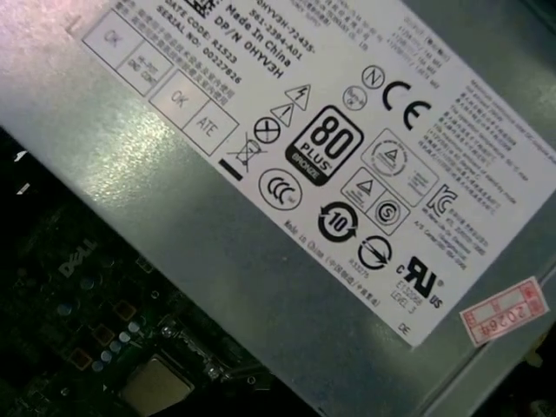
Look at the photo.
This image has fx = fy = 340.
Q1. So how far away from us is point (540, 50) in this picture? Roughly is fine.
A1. 6 centimeters.

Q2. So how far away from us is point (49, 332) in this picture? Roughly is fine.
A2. 19 centimeters.

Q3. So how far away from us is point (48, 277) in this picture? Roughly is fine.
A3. 19 centimeters.

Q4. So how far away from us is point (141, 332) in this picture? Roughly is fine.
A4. 20 centimeters.

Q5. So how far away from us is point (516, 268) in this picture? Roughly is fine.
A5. 6 centimeters.

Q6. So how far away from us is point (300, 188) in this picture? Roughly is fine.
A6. 6 centimeters.

